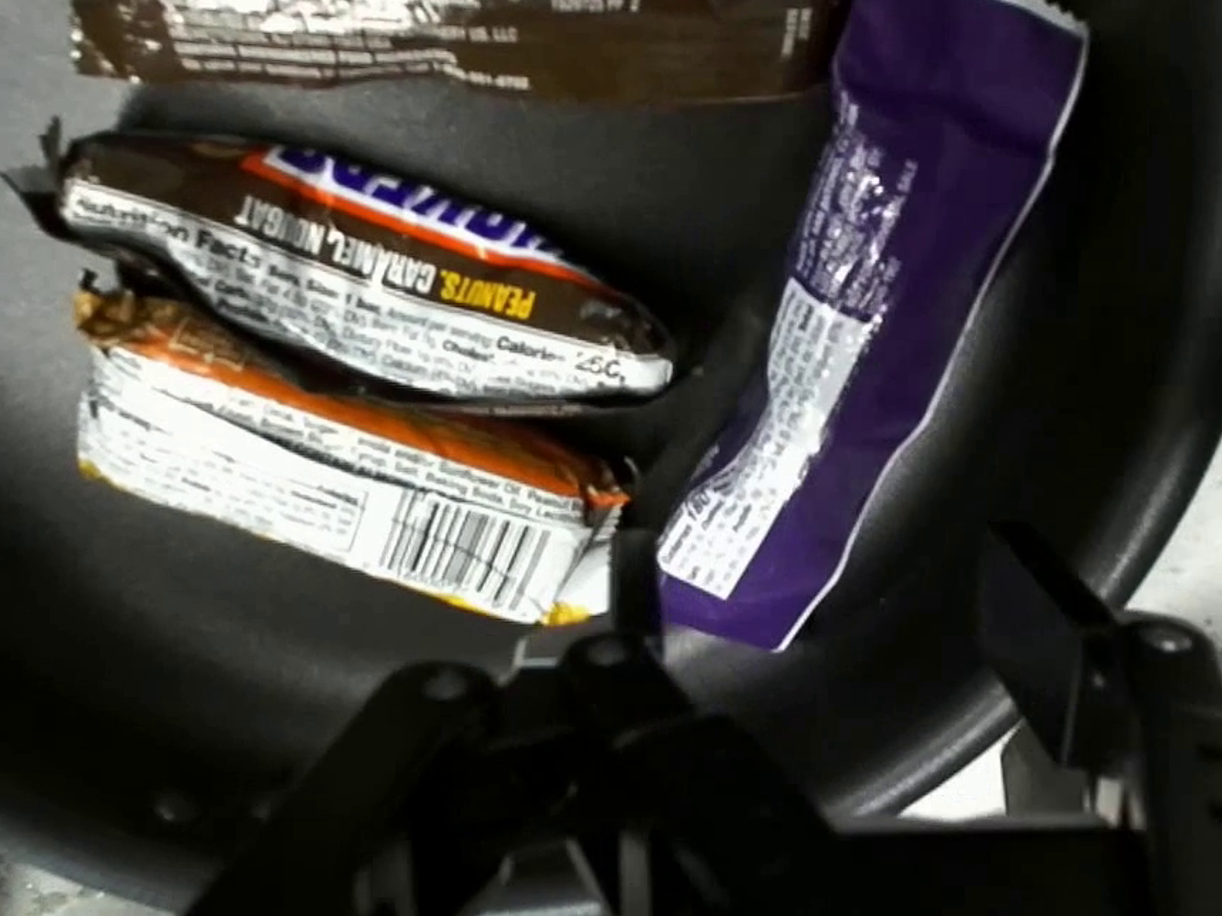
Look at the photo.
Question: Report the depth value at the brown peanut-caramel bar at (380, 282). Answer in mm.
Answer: 199 millimeters

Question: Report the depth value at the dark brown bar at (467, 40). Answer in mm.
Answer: 164 millimeters

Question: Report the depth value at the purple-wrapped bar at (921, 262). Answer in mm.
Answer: 179 millimeters

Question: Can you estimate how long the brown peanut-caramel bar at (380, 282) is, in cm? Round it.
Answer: 11 centimeters

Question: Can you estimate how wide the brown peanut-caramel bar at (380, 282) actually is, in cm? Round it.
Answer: 4 centimeters

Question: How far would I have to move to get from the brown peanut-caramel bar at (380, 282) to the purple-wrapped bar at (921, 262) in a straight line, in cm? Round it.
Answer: 10 centimeters

